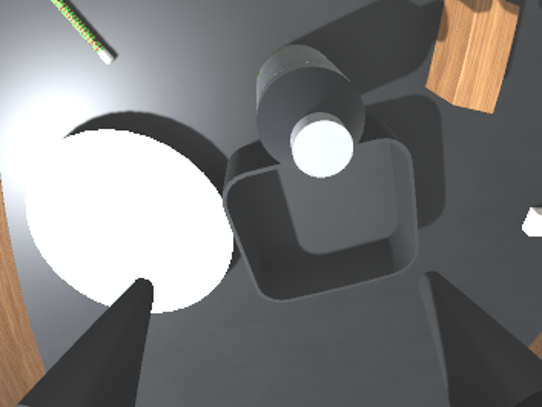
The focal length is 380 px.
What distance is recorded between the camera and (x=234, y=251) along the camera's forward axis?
39.2 centimetres

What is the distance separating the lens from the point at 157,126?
320 millimetres

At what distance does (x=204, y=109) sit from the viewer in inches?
12.37

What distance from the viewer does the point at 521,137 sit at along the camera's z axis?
335 millimetres

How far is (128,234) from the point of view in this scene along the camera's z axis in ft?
1.224

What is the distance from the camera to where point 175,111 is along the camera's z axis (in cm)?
31.4

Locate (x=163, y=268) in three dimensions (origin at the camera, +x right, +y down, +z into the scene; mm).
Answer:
(-115, 70, 396)

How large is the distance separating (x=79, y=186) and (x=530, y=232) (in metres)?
0.496

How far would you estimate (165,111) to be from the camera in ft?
1.028

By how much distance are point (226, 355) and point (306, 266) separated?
194 millimetres

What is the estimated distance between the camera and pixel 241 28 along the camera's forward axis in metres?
0.280

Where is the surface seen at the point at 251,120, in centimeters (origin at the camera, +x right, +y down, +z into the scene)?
(-1.7, -7.0, 32.1)

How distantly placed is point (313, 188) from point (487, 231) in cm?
21.9
